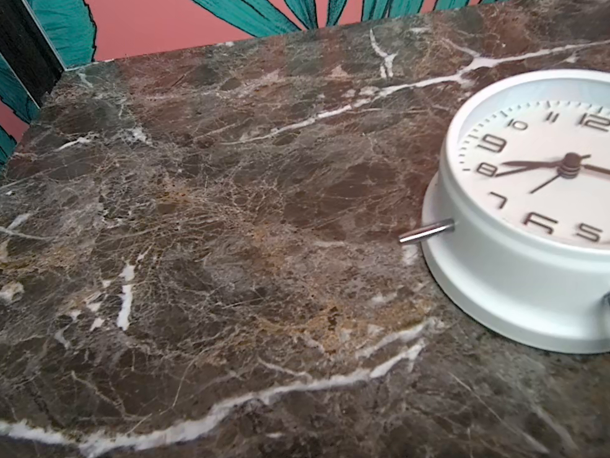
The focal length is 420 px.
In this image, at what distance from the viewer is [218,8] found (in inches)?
15.63

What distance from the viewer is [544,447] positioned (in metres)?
0.146

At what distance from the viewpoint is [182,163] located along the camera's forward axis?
284 mm

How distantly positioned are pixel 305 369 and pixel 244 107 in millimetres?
197

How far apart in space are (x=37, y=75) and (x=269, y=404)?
0.407m

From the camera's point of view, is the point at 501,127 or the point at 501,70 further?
the point at 501,70

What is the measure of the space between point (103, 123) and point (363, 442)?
0.952 ft

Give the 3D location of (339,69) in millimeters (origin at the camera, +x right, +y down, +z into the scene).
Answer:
(26, -115, 323)

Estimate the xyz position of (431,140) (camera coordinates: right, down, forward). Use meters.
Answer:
(0.079, -0.051, 0.257)

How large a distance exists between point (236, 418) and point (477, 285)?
112 millimetres

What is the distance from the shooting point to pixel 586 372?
159 mm

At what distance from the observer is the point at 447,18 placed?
1.128ft

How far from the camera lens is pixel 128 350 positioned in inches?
7.94

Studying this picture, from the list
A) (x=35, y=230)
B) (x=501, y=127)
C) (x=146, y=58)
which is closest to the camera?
(x=501, y=127)

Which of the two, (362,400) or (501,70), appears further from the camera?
(501,70)

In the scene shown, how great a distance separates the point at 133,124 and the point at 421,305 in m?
0.249

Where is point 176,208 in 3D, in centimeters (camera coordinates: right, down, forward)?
(-7.8, -1.1, 25.7)

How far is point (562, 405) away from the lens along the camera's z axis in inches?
6.05

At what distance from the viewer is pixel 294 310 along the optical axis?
0.654ft

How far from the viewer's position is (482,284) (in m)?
0.167

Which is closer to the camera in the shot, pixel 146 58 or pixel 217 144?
pixel 217 144

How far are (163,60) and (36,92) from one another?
5.93 inches

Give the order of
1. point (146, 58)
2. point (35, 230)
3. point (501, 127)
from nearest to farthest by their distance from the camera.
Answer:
1. point (501, 127)
2. point (35, 230)
3. point (146, 58)
